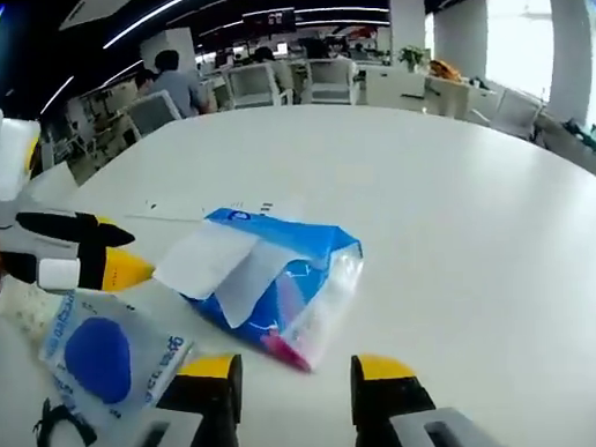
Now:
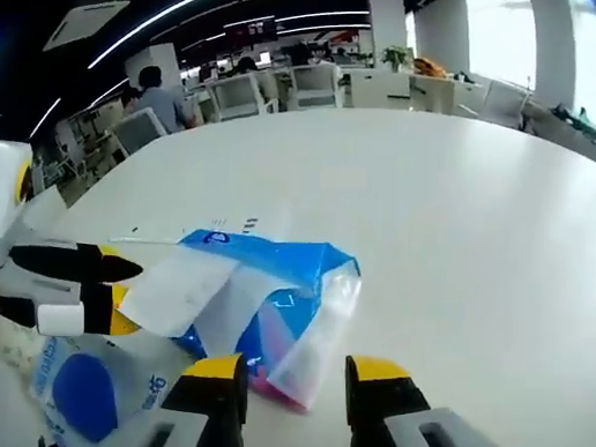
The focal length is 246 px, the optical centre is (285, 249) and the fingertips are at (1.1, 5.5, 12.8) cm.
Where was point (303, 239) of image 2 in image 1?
[315, 222]
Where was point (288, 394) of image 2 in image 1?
[296, 352]
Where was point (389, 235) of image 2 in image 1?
[393, 228]
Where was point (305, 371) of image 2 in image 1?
[312, 335]
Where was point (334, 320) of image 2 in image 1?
[339, 294]
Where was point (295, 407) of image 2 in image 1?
[302, 365]
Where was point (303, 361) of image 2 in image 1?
[310, 326]
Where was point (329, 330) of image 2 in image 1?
[335, 303]
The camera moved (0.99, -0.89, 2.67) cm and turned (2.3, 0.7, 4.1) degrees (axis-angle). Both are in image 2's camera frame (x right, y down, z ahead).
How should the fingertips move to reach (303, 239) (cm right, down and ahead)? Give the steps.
Same point in image 1: (315, 222)
Lens distortion: small
With the camera's turn undone = (315, 222) rotated by (-2.3, -0.7, -4.1) degrees = (310, 230)
Parallax in y = 230 - 239 = -9 px, too small to triangulate
Depth by eye ~ 24.8 cm
Right of the camera = (x - centre x) * depth / focal length = (303 - 285) * 24.8 / 246 = 1.8 cm
Down from the camera = (y - centre y) * depth / focal length = (239 - 249) * 24.8 / 246 = -1.0 cm
From the fingertips = (right, down, depth) - fingertips = (1.8, -1.0, 24.8) - (1.1, 5.5, 12.8) = (0.7, -6.5, 12.0) cm
Between the fingers? no
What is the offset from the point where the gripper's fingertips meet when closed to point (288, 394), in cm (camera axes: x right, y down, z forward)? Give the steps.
Same point in image 1: (296, 352)
Lens distortion: too large to triangulate
Depth by eye ~ 13.4 cm
Right of the camera ~ 0.1 cm
Down from the camera ~ 9.0 cm
From the fingertips = (right, down, depth) - fingertips = (0.1, 9.0, 13.4) - (1.1, 5.5, 12.8) = (-1.0, 3.5, 0.6) cm
Between the fingers? no
